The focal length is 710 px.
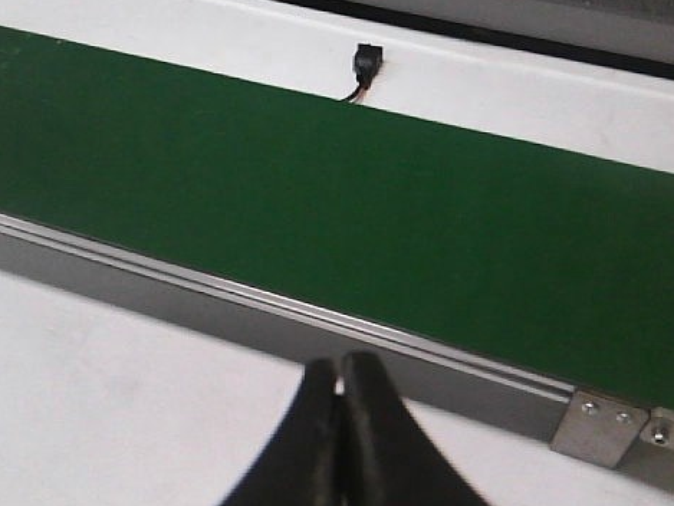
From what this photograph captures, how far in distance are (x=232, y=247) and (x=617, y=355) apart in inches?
7.88

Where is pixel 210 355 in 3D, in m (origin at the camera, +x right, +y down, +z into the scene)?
(-0.075, 0.061, 0.424)

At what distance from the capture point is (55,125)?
17.58 inches

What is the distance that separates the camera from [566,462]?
37.9 cm

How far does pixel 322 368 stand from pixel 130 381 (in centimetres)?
33.6

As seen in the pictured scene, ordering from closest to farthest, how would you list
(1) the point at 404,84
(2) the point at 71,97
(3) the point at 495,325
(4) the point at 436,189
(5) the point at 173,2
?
(3) the point at 495,325
(4) the point at 436,189
(2) the point at 71,97
(1) the point at 404,84
(5) the point at 173,2

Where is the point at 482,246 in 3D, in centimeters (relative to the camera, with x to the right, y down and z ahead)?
(7.7, -0.4, 37.7)

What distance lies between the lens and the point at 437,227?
385mm

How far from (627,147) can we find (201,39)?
0.356m

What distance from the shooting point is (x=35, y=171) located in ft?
1.388

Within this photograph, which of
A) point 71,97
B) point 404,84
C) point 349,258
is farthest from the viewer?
point 404,84

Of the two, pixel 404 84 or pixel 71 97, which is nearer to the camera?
pixel 71 97

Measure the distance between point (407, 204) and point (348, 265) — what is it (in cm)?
5.2

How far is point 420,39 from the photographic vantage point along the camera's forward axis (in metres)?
0.592

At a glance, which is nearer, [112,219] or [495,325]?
[495,325]

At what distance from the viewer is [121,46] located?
603mm

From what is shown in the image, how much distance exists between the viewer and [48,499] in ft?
1.241

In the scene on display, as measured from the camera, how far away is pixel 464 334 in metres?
0.347

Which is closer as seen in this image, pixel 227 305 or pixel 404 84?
pixel 227 305

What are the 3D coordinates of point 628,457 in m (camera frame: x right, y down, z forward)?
(0.152, 0.106, 0.377)

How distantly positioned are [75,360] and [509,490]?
256mm

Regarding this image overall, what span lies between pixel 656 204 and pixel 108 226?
0.991 ft

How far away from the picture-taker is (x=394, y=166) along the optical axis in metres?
0.413
